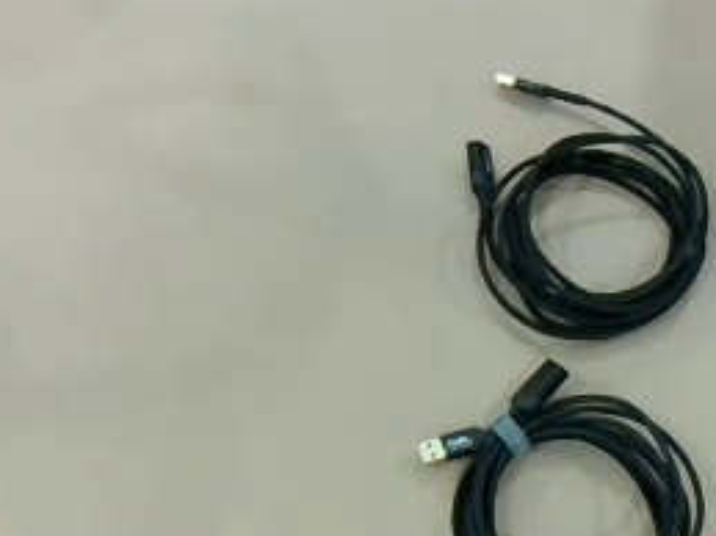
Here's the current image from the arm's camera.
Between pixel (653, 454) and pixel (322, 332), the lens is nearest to pixel (653, 454).
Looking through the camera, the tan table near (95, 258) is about 0.607m away.
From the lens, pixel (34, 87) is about 0.678m away.
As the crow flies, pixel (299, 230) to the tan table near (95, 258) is 0.130m.
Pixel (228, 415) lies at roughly 0.549m from the camera.
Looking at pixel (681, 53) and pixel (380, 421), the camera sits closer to pixel (380, 421).
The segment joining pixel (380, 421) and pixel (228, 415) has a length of 0.086m.
